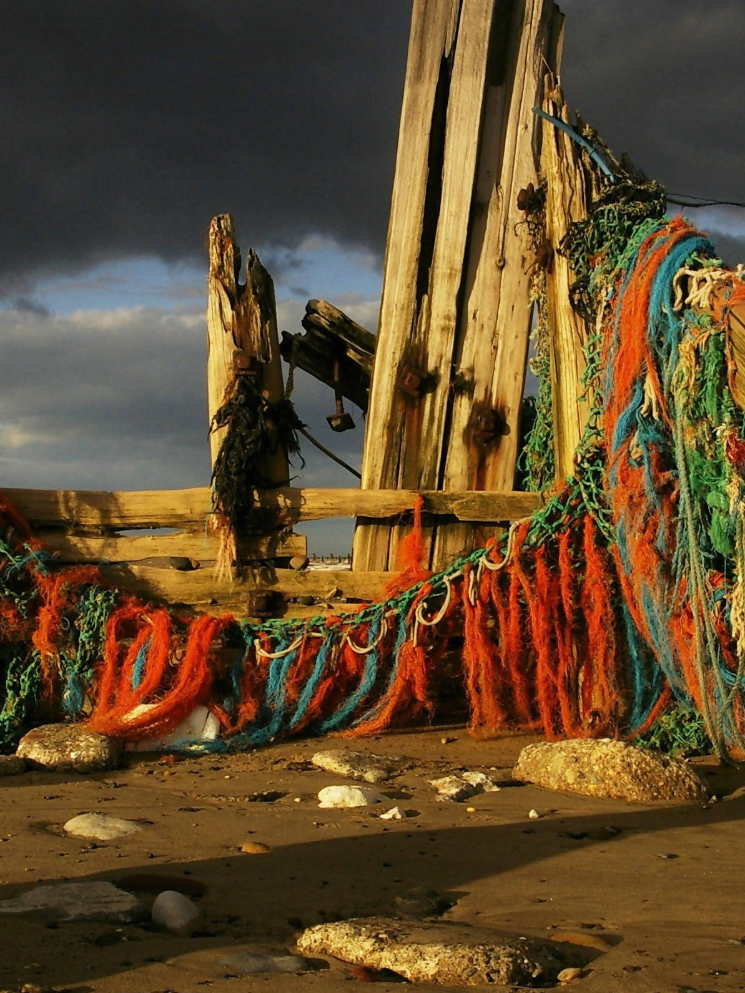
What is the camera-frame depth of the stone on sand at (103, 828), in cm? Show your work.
Opposite edges: (65, 823), (141, 831)
True span parallel to the image plane ≈ 25.3 cm
Apparent span = √((141 - 65)² + (831 - 823)²) = 76 px
Focal length ≈ 1420 px
Depth = focal length · true span / apparent span = 1420 · 25.3 / 76 = 472.7 cm
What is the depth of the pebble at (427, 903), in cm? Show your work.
Opposite edges: (394, 904), (453, 901)
True span parallel to the image plane ≈ 15.9 cm
Apparent span = √((453 - 394)² + (904 - 901)²) = 59 px
Depth = focal length · true span / apparent span = 1420 · 15.9 / 59 = 382.7 cm
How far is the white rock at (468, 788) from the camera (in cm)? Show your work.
Opposite edges: (437, 800), (495, 780)
True span parallel to the image plane ≈ 23.5 cm
Apparent span = √((495 - 437)² + (800 - 780)²) = 61 px
Depth = focal length · true span / apparent span = 1420 · 23.5 / 61 = 547.0 cm
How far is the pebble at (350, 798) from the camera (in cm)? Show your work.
Opposite edges: (317, 796), (383, 796)
True span parallel to the image plane ≈ 24.1 cm
Apparent span = 383 - 317 = 66 px
Depth = focal length · true span / apparent span = 1420 · 24.1 / 66 = 518.5 cm
